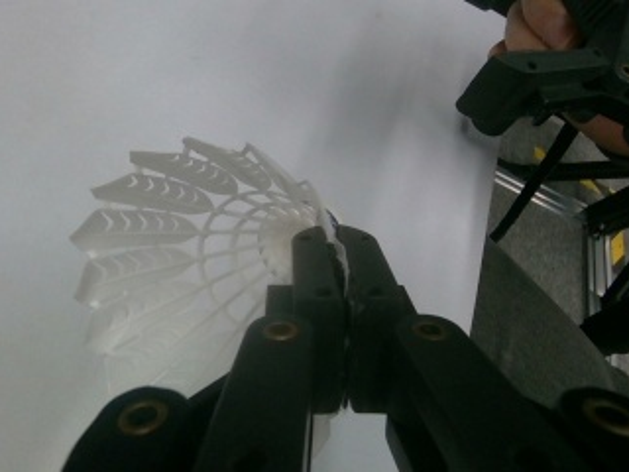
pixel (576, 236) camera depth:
1.311 m
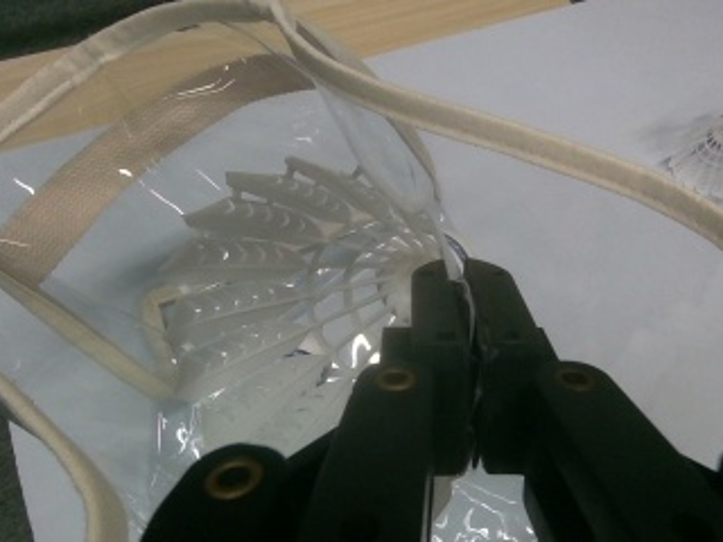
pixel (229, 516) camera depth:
0.054 m
